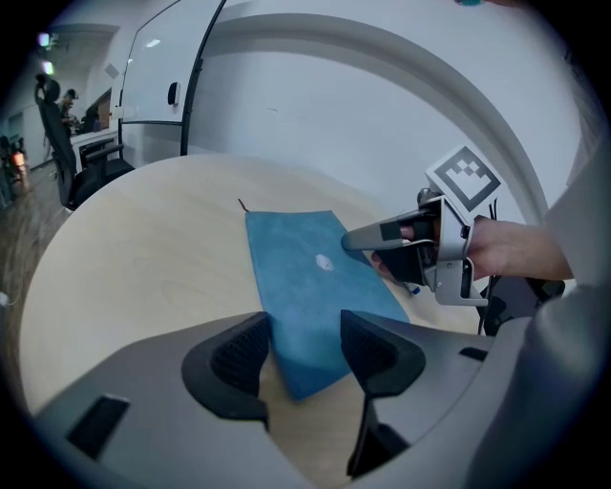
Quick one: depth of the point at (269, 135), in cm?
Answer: 71.4
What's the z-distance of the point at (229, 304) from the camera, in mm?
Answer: 106
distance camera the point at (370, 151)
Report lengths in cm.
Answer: 63.7
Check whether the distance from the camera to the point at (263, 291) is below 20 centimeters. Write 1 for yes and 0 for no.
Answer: 1
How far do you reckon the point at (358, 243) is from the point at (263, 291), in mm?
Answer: 126
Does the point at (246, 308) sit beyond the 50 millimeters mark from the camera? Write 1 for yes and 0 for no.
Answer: 1
